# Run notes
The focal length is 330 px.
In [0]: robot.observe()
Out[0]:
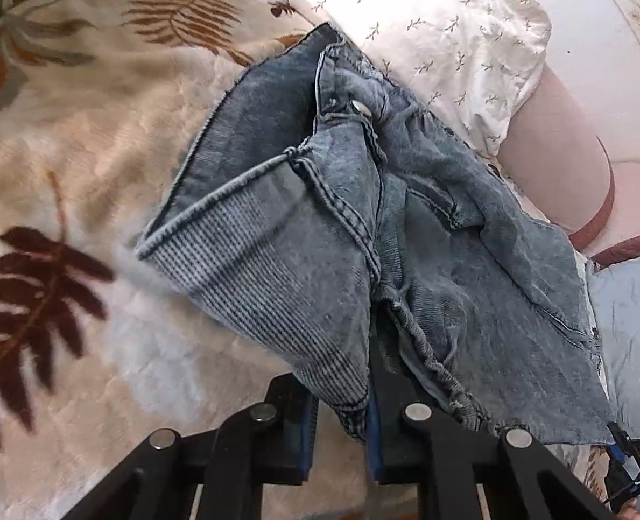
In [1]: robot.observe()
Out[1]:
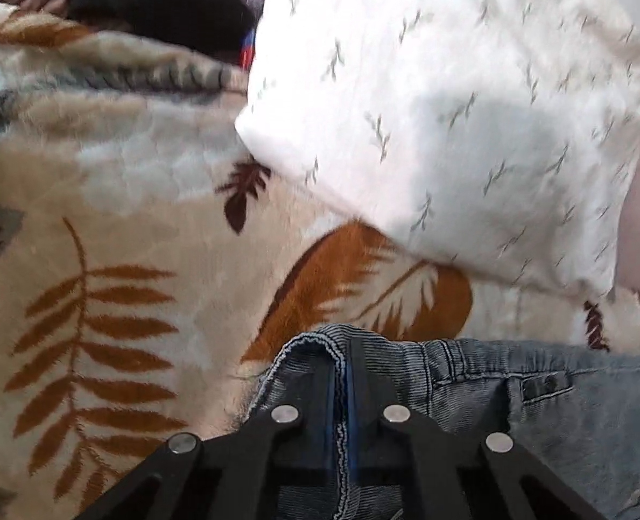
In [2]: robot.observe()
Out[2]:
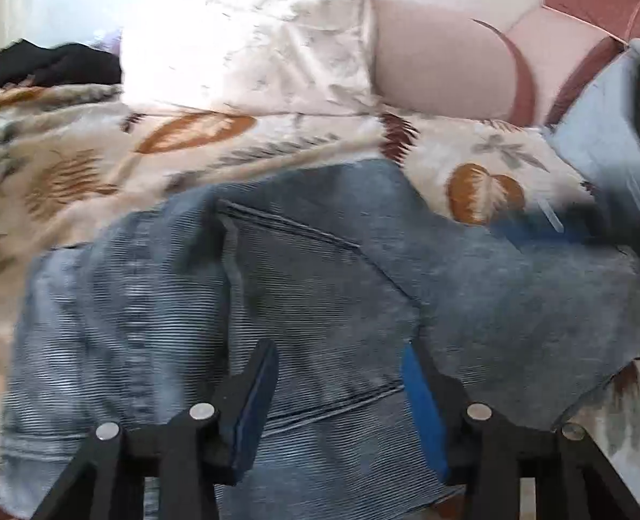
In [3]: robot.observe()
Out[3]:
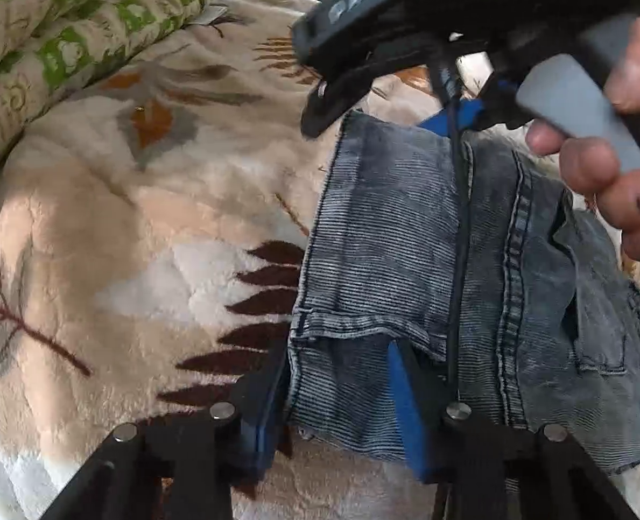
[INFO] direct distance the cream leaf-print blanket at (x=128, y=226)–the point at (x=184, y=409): 78 mm
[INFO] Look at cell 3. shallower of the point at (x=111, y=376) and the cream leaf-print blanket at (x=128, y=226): the point at (x=111, y=376)
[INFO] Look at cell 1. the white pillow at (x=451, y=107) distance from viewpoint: 163 mm
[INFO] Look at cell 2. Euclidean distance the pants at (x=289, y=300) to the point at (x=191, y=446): 107 mm
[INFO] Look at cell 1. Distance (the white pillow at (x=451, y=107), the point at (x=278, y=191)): 126 mm
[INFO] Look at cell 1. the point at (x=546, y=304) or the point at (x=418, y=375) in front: the point at (x=418, y=375)
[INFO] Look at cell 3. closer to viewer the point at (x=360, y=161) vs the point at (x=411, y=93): the point at (x=360, y=161)
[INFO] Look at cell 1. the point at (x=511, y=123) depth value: 160 mm
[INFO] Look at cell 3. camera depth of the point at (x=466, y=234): 130 mm
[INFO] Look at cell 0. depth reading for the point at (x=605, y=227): 596 mm
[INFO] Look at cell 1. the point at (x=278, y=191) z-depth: 223 mm
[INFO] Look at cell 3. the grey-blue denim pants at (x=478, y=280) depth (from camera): 132 mm
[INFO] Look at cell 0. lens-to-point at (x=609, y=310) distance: 496 mm
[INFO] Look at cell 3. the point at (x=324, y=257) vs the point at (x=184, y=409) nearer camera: the point at (x=184, y=409)
